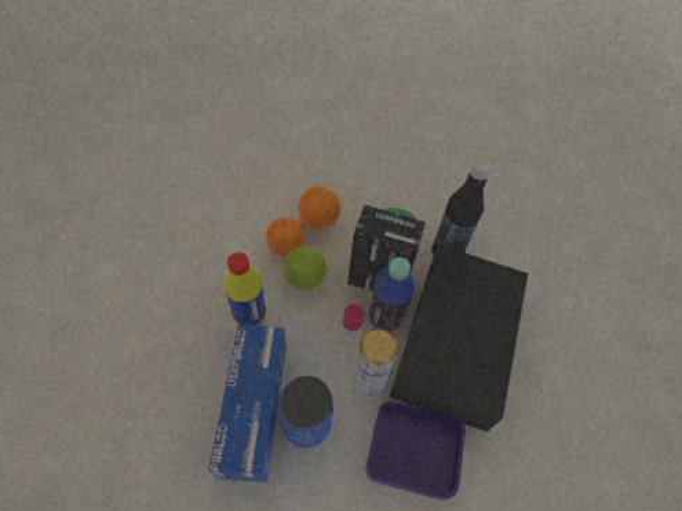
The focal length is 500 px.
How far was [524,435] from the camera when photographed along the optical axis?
73.9 centimetres

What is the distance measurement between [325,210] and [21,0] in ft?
3.308

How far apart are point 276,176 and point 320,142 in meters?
0.133

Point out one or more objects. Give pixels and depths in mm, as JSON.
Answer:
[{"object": "bottle", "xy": [244, 291], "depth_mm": 715}, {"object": "box", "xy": [250, 405], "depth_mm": 679}]

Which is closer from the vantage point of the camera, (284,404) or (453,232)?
(284,404)

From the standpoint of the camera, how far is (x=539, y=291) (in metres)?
0.882

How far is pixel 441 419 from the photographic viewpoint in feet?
2.391

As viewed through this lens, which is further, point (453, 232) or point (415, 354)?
point (453, 232)

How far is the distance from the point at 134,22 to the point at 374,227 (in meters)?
0.911

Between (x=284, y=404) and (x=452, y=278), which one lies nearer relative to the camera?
(x=284, y=404)

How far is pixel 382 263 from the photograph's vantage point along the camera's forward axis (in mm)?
786

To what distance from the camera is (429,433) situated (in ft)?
2.403

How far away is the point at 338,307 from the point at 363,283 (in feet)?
0.197

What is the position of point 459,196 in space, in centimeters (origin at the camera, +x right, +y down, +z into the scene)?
(18.8, -9.4, 77.9)

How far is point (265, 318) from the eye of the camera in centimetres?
82.1

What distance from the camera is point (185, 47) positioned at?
3.964 feet

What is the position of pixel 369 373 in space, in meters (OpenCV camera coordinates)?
(0.041, 0.165, 0.688)

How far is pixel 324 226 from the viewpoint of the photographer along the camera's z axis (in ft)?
2.953
